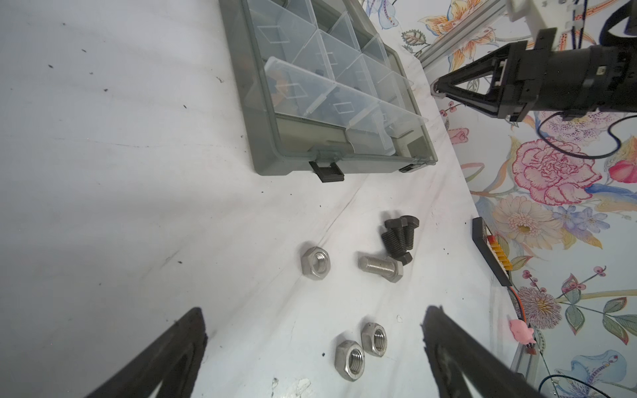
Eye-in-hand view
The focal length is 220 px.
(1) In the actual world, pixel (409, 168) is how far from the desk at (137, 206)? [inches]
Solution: 12.8 in.
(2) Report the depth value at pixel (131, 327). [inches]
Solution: 4.7 in.
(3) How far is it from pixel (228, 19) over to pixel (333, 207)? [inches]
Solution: 7.8 in.
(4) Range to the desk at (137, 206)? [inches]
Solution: 5.3 in.
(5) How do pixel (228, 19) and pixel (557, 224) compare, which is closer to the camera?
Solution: Pixel (228, 19).
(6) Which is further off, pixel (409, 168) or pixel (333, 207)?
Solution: Pixel (409, 168).
